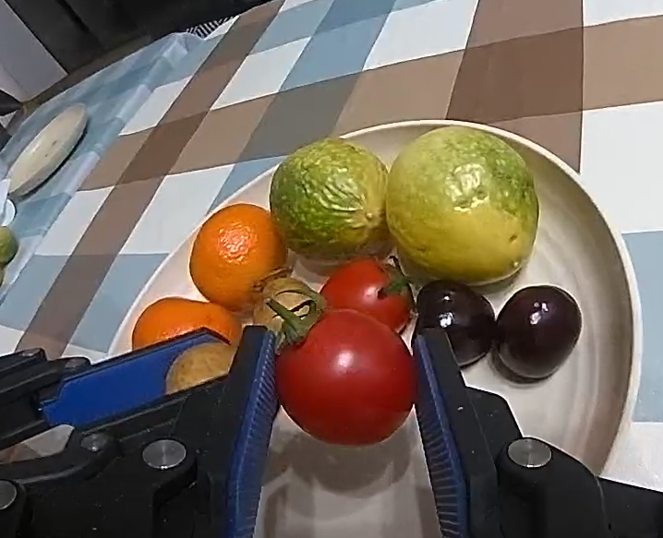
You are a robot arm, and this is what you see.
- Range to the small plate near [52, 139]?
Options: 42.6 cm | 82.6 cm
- 82.6 cm
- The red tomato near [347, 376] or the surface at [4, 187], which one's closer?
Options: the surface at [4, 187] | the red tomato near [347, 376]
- the red tomato near [347, 376]
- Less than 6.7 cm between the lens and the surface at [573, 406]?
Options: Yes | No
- No
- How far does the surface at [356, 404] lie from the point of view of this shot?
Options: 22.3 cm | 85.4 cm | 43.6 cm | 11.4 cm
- 11.4 cm
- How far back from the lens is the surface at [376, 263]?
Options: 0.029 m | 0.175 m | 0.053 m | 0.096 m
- 0.175 m
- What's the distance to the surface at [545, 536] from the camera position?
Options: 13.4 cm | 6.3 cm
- 6.3 cm
